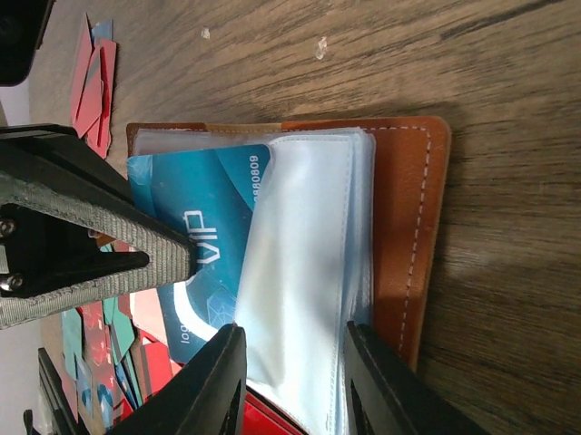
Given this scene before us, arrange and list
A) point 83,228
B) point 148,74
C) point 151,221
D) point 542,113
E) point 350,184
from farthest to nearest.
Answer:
point 148,74 → point 83,228 → point 151,221 → point 350,184 → point 542,113

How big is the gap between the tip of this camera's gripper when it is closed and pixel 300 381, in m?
0.03

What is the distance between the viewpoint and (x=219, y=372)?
0.07 meters

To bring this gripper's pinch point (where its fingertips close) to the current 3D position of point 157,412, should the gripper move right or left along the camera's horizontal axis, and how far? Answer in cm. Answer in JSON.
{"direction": "left", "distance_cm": 2.2}

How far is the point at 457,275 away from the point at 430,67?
0.05 metres

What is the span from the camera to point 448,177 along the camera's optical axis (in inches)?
3.29

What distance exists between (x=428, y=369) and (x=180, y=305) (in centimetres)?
9.2

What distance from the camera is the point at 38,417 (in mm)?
668

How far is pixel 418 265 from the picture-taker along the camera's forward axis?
8.6 centimetres

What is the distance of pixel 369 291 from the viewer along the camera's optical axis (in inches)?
3.74

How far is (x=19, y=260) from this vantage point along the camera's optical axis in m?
0.13

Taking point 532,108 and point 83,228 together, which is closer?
point 532,108

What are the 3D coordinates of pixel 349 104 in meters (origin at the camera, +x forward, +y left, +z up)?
(0.104, -0.018, 0.033)

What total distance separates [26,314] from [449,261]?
0.468 feet

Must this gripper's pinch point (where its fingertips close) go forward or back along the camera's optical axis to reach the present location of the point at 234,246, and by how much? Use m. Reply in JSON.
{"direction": "forward", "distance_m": 0.032}

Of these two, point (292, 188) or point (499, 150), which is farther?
point (292, 188)

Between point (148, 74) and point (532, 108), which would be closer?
point (532, 108)

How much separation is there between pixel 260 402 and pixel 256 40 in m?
0.14

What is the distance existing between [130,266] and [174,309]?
0.03 meters

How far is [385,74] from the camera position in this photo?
0.10 metres

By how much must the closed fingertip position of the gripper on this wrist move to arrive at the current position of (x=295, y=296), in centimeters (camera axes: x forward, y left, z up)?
(1.5, -0.1, 1.0)

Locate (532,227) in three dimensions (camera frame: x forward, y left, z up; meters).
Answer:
(0.072, -0.050, -0.002)

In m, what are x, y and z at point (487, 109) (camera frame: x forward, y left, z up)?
(0.077, -0.043, 0.024)

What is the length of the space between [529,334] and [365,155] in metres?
0.05

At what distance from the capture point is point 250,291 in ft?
0.41

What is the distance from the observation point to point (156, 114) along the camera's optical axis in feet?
0.67

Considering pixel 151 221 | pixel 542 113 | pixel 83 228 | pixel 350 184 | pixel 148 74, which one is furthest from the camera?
pixel 148 74
